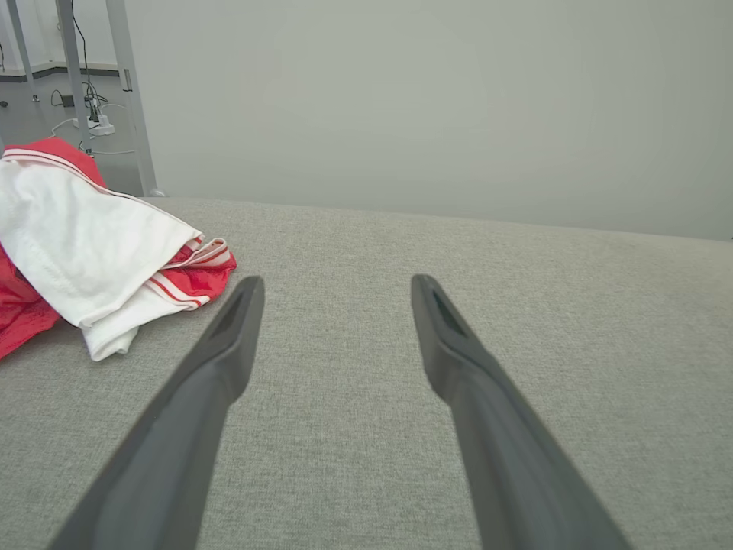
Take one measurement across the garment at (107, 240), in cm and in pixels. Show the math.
Physical size ≈ 16.3 cm
Opposite edges: (30, 146), (169, 314)
Size in pixels = √((169 - 30)² + (314 - 146)²) = 218 px
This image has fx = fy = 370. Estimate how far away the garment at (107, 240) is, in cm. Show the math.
Distance = focal length × physical size / size in pixels = 370 × 16.3 / 218 = 27.7 cm
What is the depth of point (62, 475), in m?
0.18
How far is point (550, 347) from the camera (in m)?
0.27
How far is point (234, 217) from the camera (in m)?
0.41
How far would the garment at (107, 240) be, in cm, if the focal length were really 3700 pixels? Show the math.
Distance = focal length × physical size / size in pixels = 3700 × 16.3 / 218 = 276.7 cm
